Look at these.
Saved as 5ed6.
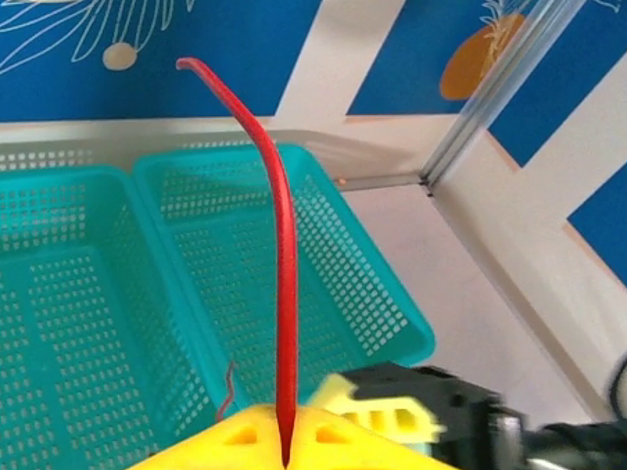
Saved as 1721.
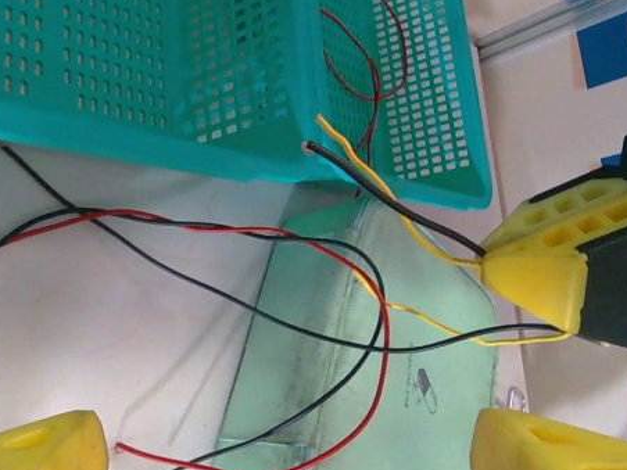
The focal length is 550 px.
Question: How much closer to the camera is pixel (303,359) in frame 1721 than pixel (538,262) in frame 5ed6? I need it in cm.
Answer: 56.6

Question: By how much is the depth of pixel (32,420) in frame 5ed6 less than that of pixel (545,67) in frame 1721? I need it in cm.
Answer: 38.7

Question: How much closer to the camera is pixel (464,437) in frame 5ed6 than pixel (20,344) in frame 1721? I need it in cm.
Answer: 4.9

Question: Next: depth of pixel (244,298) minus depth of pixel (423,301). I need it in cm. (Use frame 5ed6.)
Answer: -12.5

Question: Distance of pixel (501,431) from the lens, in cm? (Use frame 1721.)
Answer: 8.4

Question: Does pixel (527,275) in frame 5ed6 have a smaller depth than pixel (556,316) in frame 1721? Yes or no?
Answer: No

